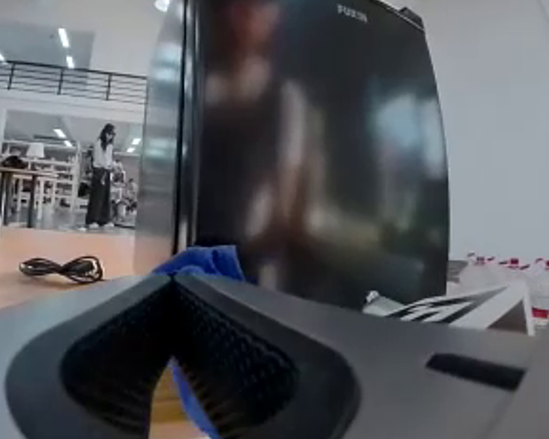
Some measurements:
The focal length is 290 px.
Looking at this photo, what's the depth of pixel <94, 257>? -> 19.7 inches
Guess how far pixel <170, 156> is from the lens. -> 10.8 inches
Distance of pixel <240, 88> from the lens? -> 10.0 inches
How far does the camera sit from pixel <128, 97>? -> 179.0 inches
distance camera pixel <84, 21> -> 140.8 inches
